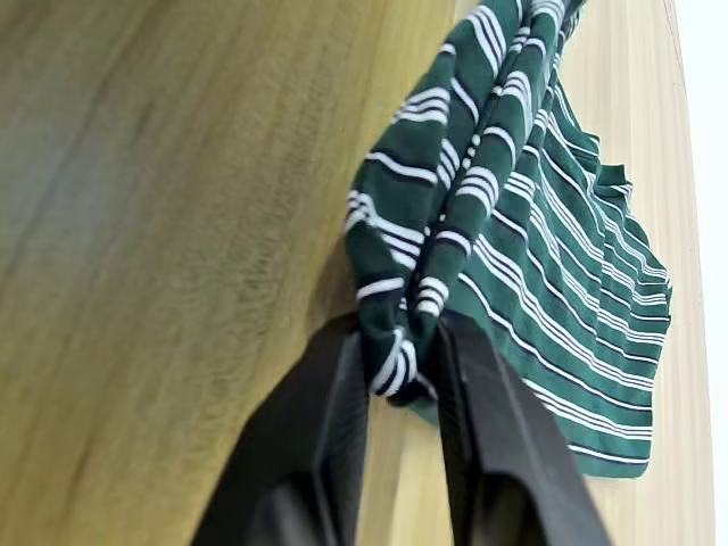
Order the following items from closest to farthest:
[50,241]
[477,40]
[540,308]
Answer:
[50,241]
[477,40]
[540,308]

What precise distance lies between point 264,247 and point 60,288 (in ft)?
0.15

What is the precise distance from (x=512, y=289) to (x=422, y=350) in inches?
3.41

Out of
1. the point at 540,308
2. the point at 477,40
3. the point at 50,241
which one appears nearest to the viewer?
the point at 50,241

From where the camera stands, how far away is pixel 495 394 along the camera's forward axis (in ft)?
0.21

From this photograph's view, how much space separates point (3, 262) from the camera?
0.07 meters

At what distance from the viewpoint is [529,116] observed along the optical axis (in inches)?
4.86

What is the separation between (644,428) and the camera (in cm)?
24.0

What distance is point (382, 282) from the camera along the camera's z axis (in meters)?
0.08

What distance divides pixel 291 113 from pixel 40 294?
0.259 ft

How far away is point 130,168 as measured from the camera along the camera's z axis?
84 millimetres

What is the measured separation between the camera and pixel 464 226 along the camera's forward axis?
0.10 m

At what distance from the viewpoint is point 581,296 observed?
0.21 meters

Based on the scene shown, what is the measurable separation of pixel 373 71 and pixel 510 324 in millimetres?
117

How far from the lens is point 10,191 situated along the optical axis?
0.242 ft

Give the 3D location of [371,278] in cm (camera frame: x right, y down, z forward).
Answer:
(0.1, -0.3, 8.1)

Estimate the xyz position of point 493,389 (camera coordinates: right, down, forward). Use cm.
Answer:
(2.3, 1.8, 6.4)

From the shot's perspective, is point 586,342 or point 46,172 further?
point 586,342

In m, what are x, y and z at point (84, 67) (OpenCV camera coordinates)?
(-0.068, -0.054, 0.081)

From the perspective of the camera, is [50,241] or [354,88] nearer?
[50,241]

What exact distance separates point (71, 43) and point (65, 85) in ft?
0.04

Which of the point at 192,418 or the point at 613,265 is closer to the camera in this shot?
the point at 192,418
